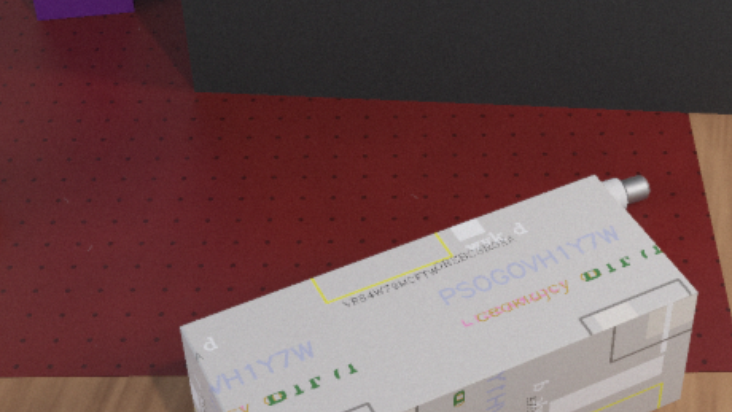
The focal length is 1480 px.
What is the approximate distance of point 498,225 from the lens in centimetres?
60.6

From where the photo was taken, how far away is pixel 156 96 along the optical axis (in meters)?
0.779

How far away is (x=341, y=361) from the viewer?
558mm

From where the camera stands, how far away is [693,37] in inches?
28.39

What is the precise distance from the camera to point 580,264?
1.931 ft

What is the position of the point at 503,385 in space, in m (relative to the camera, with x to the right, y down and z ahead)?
(0.052, 0.067, 0.559)

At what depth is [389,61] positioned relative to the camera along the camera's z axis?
0.752 m

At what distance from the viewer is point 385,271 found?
590mm

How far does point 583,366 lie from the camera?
1.885 feet
